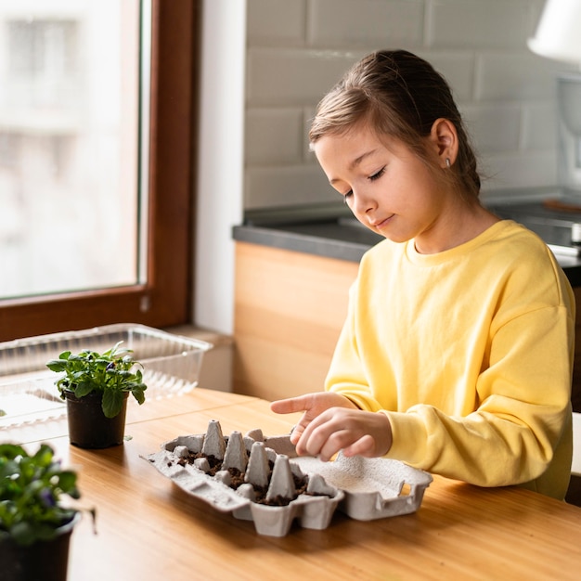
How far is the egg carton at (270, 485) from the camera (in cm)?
125.0
